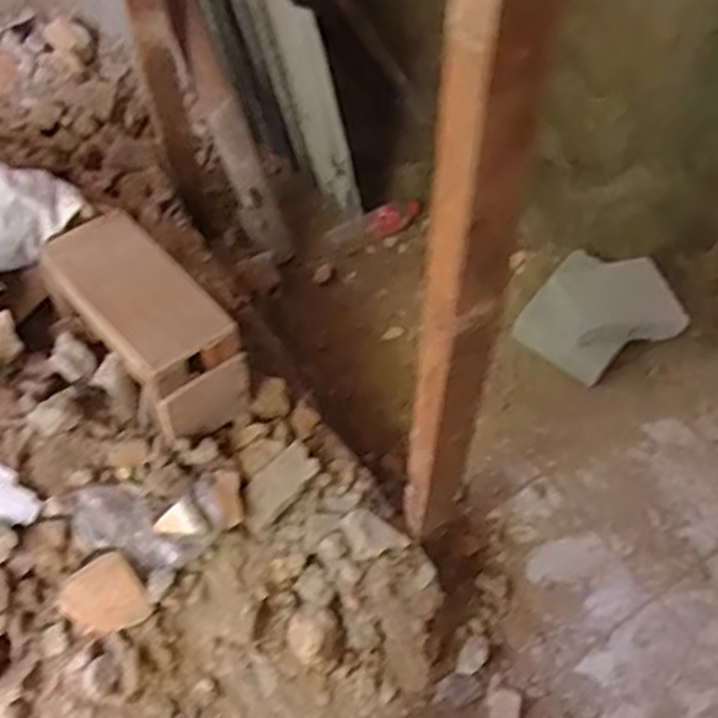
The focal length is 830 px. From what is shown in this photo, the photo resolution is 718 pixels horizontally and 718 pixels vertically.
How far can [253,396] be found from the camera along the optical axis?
4.529 ft

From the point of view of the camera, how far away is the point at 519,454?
1.574 meters

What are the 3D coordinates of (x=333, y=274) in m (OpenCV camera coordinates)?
(-0.055, -0.181, 1.807)

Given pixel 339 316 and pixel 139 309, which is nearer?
pixel 139 309

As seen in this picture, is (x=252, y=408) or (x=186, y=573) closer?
(x=186, y=573)

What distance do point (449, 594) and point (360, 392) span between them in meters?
0.437

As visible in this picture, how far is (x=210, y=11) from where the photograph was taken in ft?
5.390

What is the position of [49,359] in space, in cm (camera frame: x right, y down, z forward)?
(-49.0, 0.2, 131.1)

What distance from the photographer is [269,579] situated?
1262 mm

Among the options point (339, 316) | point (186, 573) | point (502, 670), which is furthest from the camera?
point (339, 316)

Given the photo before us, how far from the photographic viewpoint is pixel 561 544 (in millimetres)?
1483

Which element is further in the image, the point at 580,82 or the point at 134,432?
the point at 580,82

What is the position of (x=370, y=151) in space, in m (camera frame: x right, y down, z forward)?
(0.025, -0.445, 1.819)

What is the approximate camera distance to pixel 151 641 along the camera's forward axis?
3.910ft

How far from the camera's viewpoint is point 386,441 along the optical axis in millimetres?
1559

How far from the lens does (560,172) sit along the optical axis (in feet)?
5.749

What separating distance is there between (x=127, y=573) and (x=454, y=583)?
1.840 ft

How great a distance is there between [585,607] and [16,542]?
93.1 cm

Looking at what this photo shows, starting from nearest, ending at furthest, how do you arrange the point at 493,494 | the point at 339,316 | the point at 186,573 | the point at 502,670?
the point at 186,573 < the point at 502,670 < the point at 493,494 < the point at 339,316

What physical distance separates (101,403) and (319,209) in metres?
0.783

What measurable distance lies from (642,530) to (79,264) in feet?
3.537

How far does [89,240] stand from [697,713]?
4.049ft

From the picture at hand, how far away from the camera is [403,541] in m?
1.241
